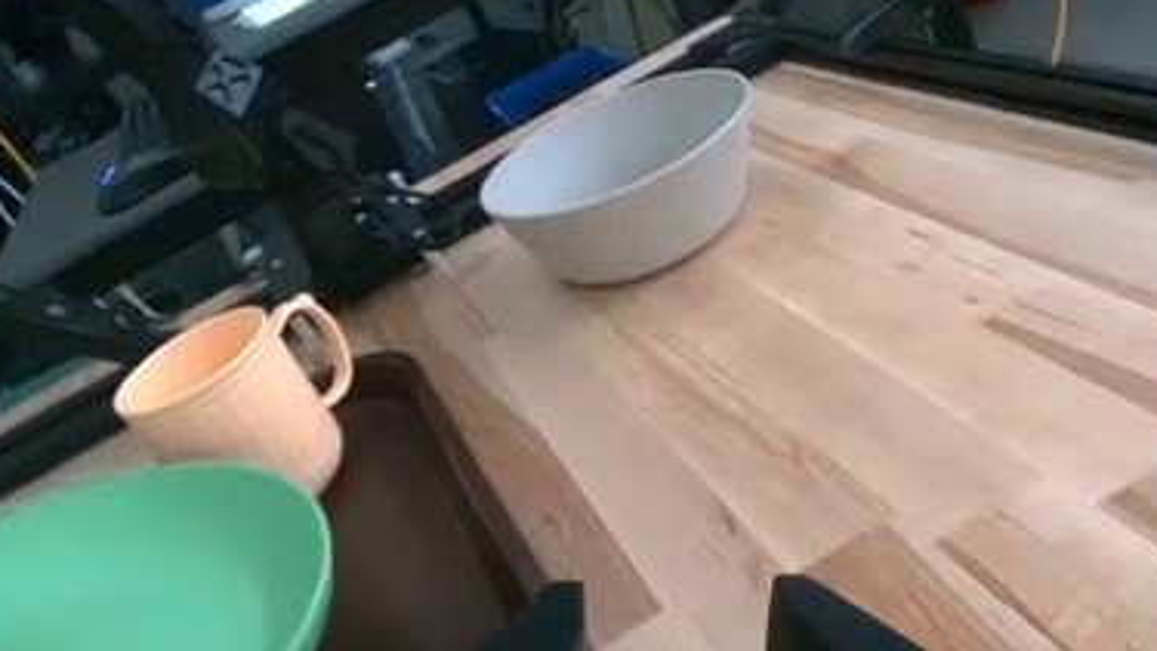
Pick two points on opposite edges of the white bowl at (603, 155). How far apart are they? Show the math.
Physical span ≈ 14.0 cm
Opposite edges: (516, 239), (747, 130)
Apparent span = sqrt((747 - 516)^2 + (239 - 130)^2) = 255 px
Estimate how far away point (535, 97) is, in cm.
360.6
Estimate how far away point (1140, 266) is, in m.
0.410
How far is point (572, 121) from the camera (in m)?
0.662
